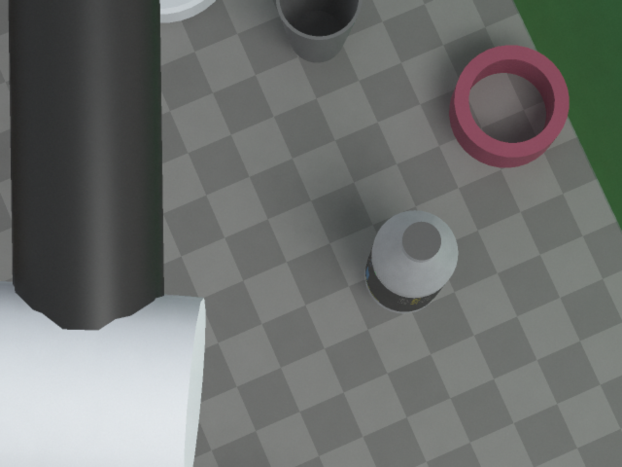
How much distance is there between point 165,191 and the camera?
4.600 feet

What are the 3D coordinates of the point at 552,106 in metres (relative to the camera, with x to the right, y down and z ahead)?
(0.215, -0.113, 1.381)

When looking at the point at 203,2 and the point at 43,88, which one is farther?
the point at 203,2

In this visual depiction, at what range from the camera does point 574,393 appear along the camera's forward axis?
54.24 inches

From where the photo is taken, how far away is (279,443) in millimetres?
1368

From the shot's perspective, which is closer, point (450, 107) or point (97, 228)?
point (97, 228)

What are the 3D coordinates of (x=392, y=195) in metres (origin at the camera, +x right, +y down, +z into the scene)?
(0.073, -0.035, 1.404)

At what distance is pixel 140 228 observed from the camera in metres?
0.804

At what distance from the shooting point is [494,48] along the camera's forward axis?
4.515 feet

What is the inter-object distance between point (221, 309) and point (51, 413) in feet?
2.001

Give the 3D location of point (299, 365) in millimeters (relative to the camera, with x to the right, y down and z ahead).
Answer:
(-10, 117, 1379)

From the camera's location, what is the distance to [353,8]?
1.346 m

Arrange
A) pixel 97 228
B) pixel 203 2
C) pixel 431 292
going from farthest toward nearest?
pixel 203 2 > pixel 431 292 > pixel 97 228

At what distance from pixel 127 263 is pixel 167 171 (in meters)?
0.613

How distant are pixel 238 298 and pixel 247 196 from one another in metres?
0.093

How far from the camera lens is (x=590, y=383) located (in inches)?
54.30

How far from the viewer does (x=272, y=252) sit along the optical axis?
1395mm

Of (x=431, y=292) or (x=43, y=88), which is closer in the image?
(x=43, y=88)

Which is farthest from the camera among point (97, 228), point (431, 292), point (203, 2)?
point (203, 2)

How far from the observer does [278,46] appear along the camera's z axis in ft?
4.672

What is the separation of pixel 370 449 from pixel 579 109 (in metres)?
0.837

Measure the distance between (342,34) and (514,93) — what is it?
0.194m

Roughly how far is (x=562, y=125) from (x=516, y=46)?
0.081 metres
